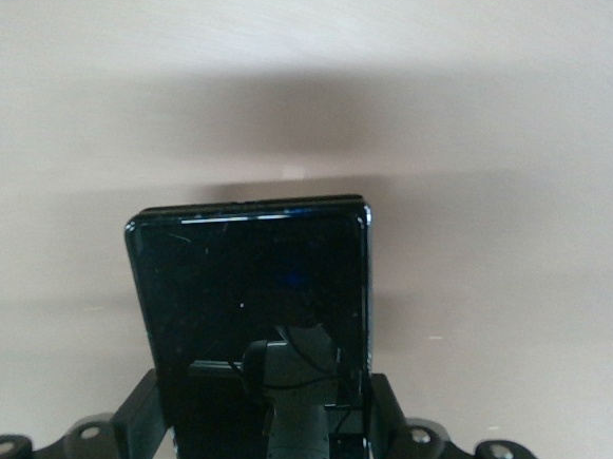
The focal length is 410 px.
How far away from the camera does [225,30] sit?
15.0 centimetres

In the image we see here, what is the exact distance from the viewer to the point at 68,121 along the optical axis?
160 millimetres

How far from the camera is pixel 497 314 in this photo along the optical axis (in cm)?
19.3

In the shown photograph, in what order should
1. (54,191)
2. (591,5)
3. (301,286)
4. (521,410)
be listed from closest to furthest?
1. (301,286)
2. (591,5)
3. (54,191)
4. (521,410)

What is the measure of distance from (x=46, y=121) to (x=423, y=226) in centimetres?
16.0

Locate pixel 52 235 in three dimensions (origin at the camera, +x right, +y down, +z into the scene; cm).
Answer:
(-11.3, 0.3, 17.7)

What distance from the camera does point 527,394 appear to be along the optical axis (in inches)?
8.27

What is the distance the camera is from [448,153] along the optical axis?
0.545 feet

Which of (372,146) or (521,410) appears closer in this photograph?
(372,146)

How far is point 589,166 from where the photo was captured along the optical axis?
16.9cm

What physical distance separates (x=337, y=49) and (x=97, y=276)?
143 mm

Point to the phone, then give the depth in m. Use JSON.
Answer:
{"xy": [253, 300], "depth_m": 0.121}

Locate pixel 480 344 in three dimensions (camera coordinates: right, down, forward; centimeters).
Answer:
(8.5, 5.6, 19.9)

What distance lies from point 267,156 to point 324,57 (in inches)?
1.70

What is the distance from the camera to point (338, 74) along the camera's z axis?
15.6 centimetres

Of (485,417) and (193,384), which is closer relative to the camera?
(193,384)

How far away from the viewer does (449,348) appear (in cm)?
19.9

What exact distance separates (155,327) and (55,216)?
0.286ft
